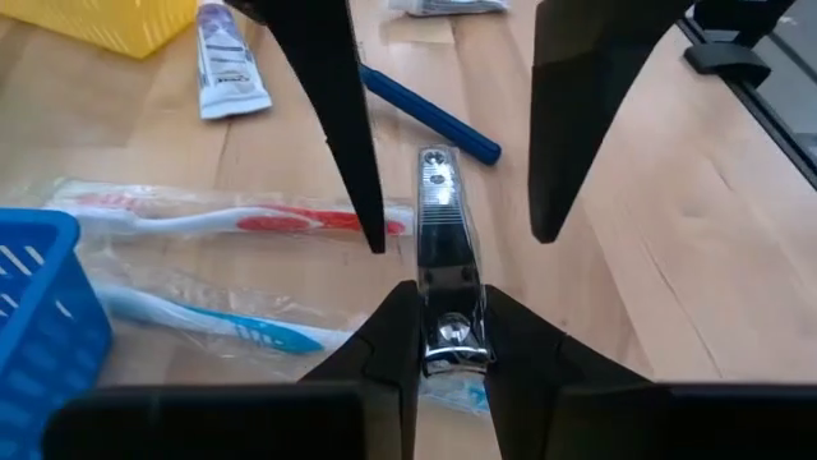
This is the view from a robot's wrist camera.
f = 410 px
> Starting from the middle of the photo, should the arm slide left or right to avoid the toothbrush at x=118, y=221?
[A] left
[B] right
B
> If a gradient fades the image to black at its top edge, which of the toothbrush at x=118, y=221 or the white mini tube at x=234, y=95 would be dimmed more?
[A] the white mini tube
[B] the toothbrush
A
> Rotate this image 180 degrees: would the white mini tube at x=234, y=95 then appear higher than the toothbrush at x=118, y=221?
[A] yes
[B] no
B
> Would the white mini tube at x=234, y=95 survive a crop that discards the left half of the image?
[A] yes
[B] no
B
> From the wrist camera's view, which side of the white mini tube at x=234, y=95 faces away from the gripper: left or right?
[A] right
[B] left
B
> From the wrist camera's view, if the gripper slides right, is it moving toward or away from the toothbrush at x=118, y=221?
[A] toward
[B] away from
B
